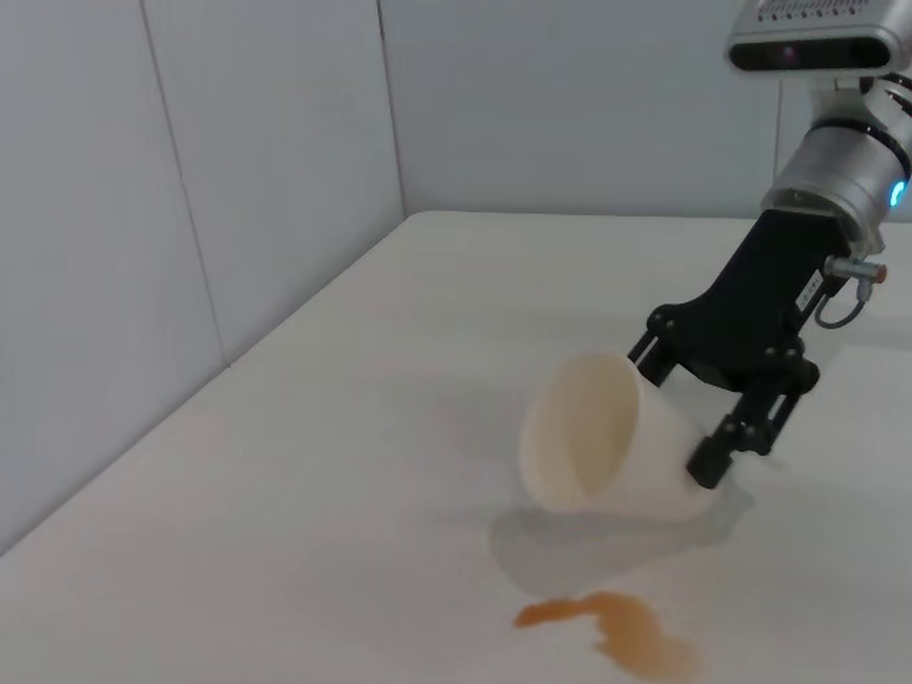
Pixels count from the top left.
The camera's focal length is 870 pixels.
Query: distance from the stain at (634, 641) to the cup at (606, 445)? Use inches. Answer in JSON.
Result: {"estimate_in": 3.5}
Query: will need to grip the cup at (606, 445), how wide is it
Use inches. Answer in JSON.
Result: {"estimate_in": 3.3}
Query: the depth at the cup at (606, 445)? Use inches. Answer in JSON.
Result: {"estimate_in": 16.2}
